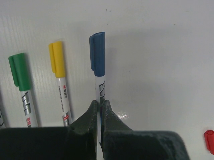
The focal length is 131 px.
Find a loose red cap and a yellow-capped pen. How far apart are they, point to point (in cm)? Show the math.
Loose red cap: at (209, 141), depth: about 20.8 cm
Yellow-capped pen: at (58, 66), depth: about 14.5 cm
Gap across the image: about 24.7 cm
Depth gap = 20.8 - 14.5 = 6.3 cm
Straight-line distance = sqrt(gap across the image^2 + depth gap^2) = sqrt(24.7^2 + 6.3^2) = 25.5 cm
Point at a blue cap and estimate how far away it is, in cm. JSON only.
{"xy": [97, 55], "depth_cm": 12.1}
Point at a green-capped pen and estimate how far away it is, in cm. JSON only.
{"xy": [20, 71], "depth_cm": 13.7}
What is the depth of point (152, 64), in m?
0.179
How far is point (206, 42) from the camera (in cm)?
19.3
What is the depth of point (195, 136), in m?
0.210
